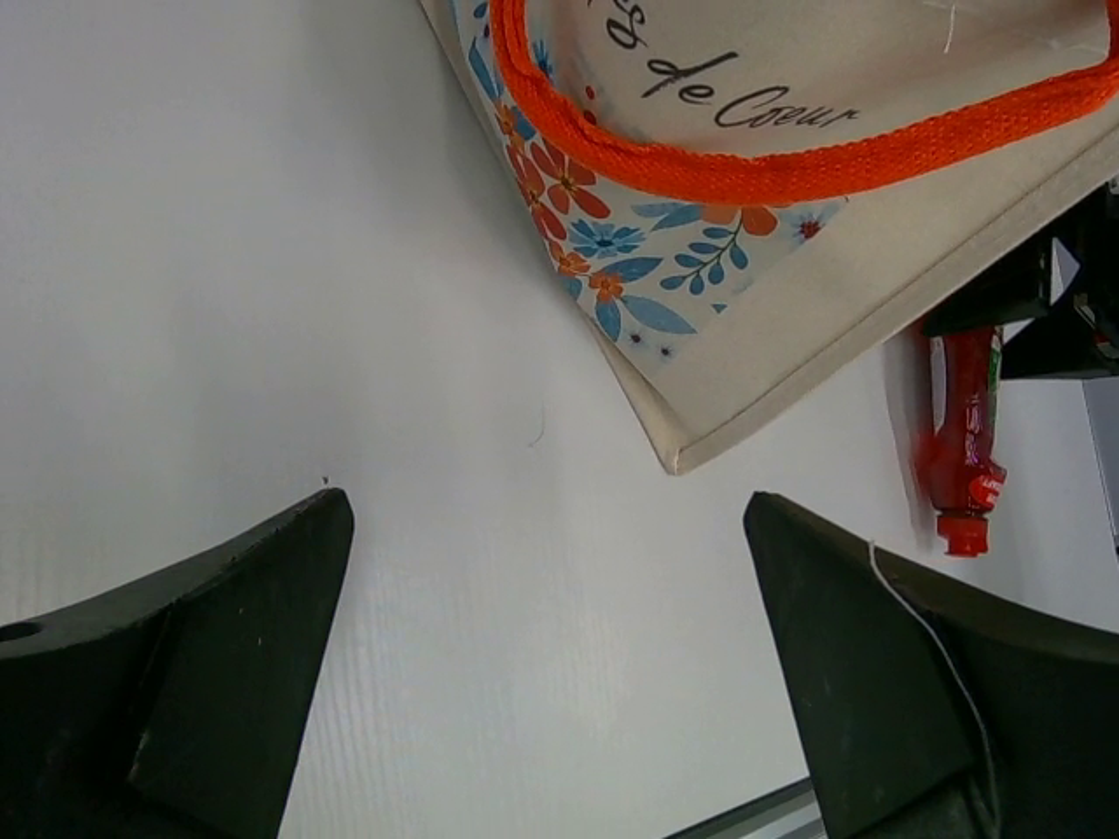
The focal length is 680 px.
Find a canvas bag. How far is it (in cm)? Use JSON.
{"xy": [728, 271], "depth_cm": 29.8}
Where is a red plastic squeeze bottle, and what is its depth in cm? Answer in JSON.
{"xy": [962, 479], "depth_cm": 45.6}
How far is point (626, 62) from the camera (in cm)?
20.0
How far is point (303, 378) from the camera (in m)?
0.283
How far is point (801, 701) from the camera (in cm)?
12.0
